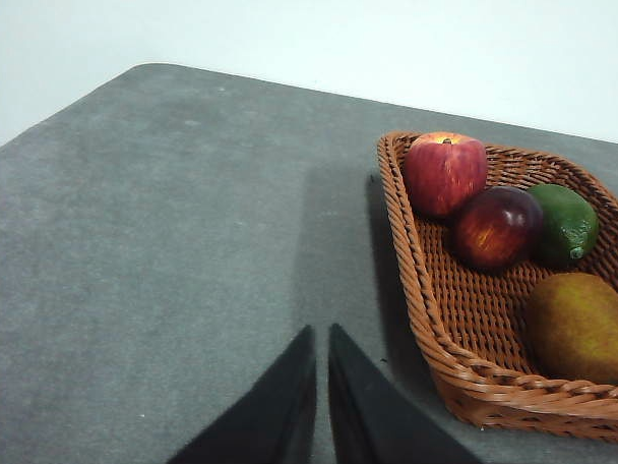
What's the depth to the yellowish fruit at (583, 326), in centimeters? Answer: 24.5
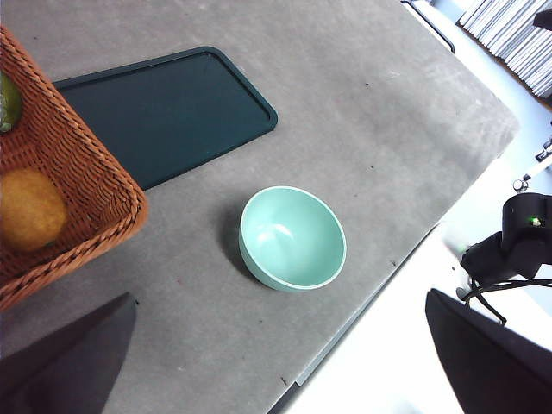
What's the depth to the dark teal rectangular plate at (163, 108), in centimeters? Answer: 49.1
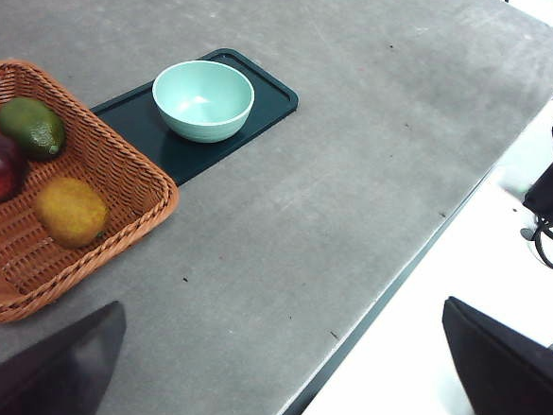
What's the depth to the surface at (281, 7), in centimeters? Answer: 77.2
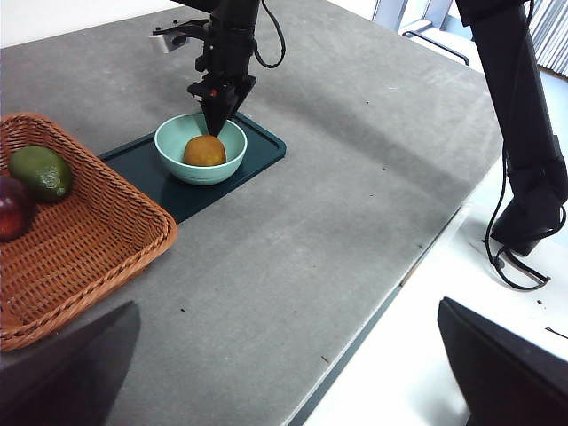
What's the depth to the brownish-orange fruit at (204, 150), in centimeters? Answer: 53.9
